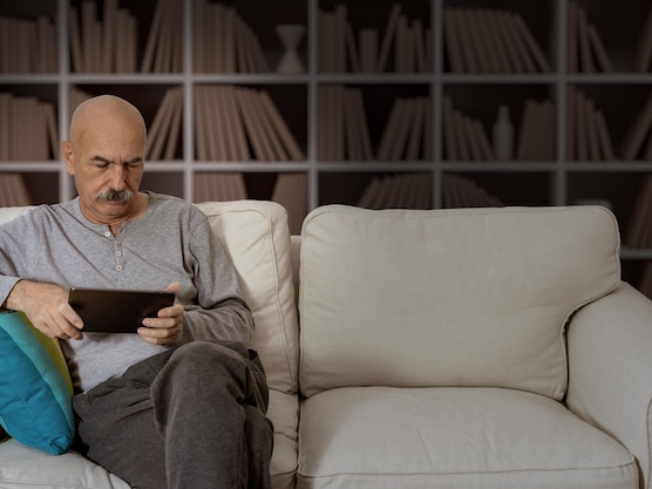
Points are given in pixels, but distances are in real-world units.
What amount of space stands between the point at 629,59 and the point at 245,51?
68.1 inches

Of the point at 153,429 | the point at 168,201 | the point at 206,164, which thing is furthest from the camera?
the point at 206,164

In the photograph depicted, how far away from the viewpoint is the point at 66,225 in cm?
227

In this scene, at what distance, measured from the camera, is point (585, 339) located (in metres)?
2.29

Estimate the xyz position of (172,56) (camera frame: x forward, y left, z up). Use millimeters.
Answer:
(4320, 641, 786)

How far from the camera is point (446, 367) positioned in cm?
234

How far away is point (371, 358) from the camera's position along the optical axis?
2.34m

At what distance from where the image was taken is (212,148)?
434 cm

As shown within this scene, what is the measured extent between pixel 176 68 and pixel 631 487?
2922mm

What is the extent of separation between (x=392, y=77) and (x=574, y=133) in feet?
2.65

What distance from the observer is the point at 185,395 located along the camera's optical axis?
1.74 meters

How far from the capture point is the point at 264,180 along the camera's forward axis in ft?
14.9

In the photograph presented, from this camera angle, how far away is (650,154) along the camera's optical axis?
14.4 ft

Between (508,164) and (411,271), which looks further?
(508,164)

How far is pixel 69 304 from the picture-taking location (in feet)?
6.37

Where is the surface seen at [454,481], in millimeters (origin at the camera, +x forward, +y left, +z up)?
(1912, -237, -438)

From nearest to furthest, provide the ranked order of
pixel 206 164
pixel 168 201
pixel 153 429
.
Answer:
pixel 153 429 → pixel 168 201 → pixel 206 164

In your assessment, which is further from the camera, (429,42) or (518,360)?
(429,42)

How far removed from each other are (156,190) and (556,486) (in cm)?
299

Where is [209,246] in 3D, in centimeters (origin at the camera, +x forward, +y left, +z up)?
(228, 26, -1)

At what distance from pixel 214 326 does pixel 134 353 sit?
0.17m

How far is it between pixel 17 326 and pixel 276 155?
249cm

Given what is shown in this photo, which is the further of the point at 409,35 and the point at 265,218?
the point at 409,35
